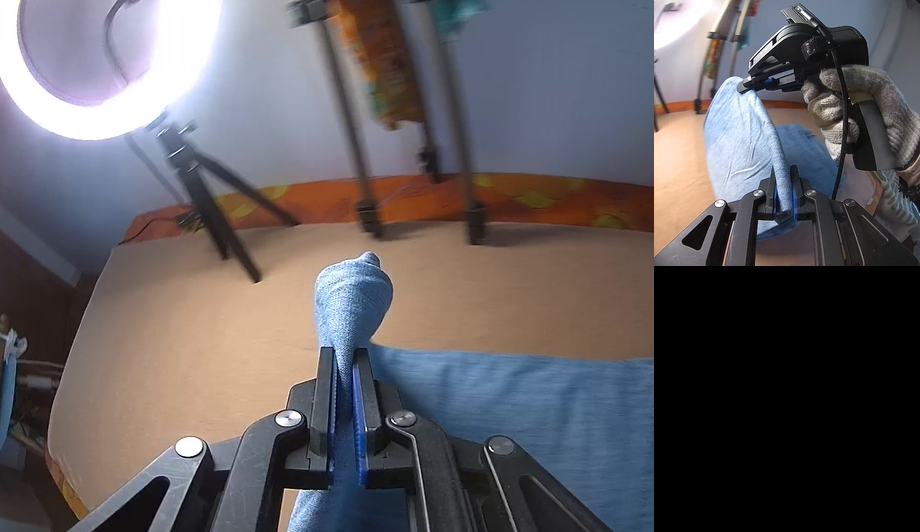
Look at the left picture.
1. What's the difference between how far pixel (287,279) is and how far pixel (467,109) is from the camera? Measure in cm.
8.6
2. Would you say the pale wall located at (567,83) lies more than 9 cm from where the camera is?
yes
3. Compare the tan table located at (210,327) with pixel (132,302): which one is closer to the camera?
tan table located at (210,327)
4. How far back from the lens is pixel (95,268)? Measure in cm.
125.0
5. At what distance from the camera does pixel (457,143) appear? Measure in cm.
23.0
